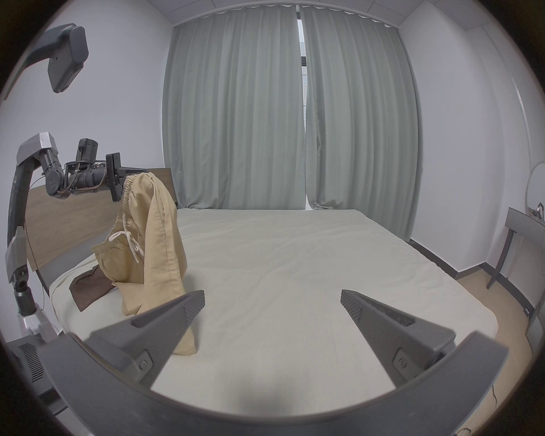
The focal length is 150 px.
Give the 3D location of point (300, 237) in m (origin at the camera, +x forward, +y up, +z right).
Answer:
(0.837, -0.109, 0.161)

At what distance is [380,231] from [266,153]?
1.150 meters

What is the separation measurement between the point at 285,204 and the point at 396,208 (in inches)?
49.09

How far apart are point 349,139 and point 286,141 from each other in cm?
60.7

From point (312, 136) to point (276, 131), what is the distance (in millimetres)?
335

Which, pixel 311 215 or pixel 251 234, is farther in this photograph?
pixel 311 215

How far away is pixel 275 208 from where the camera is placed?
150.8 centimetres

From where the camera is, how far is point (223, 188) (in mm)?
1469

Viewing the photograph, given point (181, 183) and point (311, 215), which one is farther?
point (181, 183)

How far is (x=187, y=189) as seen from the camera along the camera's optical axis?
1459 mm

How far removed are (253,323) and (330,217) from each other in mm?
1040

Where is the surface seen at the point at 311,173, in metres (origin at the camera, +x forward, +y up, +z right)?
(1.351, 0.431, 0.373)

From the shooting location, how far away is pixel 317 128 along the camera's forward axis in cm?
119.3

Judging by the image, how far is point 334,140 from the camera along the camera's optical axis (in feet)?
3.925

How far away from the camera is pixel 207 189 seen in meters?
1.458

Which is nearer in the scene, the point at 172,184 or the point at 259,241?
the point at 259,241

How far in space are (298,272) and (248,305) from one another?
0.754ft

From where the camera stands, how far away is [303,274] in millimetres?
525

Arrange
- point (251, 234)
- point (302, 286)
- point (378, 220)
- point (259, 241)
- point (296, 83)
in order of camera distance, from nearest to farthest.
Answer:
point (302, 286) < point (259, 241) < point (251, 234) < point (296, 83) < point (378, 220)

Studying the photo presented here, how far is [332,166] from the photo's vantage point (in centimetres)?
128.4

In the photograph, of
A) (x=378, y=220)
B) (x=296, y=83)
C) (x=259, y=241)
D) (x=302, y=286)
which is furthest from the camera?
(x=378, y=220)

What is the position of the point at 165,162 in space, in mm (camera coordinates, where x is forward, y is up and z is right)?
(1348, 617, -1182)

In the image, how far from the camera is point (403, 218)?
1.338 m
